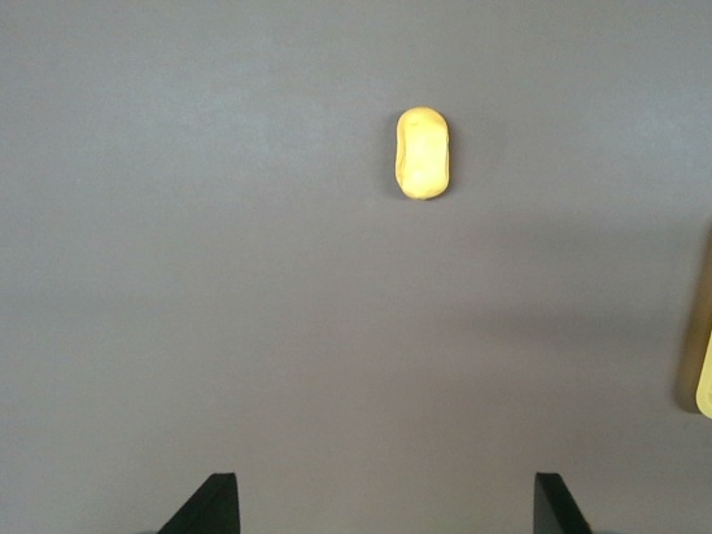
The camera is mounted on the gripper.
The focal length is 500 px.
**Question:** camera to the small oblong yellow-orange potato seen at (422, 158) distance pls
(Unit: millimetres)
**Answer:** 505

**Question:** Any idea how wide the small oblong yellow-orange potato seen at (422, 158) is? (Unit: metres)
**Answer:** 0.052

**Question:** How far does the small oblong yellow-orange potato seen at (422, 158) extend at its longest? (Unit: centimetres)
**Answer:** 8.9

